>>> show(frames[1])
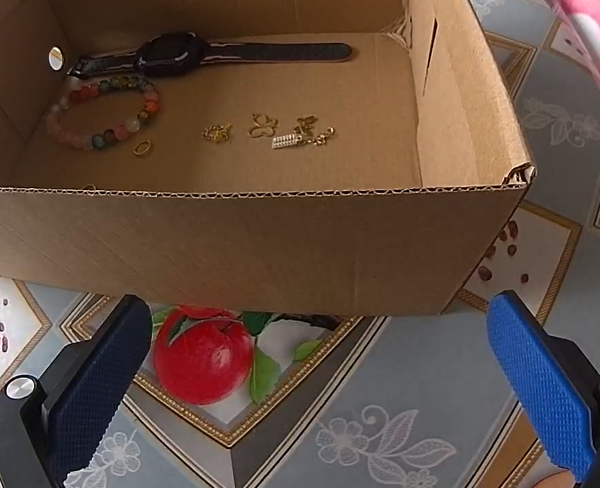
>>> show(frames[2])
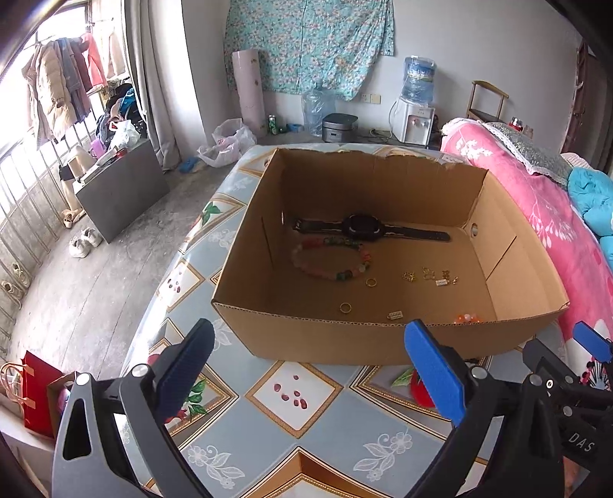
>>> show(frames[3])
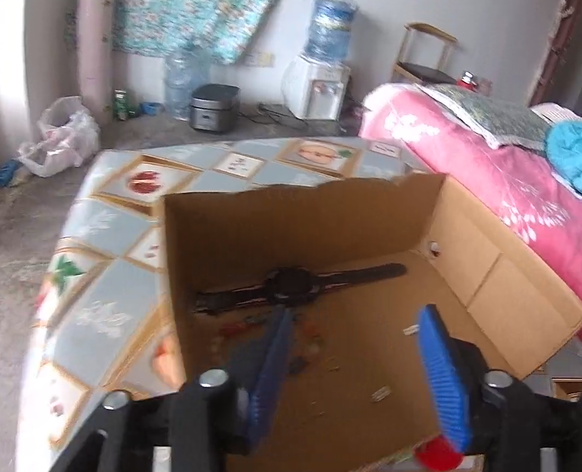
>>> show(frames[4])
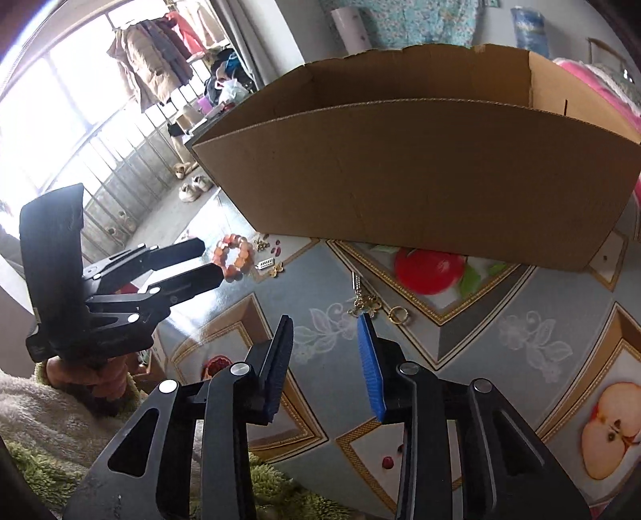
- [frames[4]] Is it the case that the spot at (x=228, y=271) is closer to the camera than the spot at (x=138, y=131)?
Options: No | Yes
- Yes
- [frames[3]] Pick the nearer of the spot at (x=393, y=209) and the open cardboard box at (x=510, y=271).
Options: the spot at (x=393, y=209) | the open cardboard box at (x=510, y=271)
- the open cardboard box at (x=510, y=271)
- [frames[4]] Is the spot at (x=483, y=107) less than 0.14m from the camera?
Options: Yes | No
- Yes
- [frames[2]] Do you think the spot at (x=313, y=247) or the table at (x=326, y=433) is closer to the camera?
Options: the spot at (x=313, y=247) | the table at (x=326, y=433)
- the table at (x=326, y=433)
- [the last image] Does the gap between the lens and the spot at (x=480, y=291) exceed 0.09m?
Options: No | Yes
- Yes
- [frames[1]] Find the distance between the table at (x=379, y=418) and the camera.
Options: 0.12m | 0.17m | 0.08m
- 0.17m
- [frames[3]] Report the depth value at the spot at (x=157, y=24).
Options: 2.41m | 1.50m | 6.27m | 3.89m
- 1.50m
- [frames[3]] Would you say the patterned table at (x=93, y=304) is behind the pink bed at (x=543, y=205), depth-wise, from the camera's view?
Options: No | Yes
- No
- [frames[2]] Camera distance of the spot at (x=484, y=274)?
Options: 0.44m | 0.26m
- 0.26m
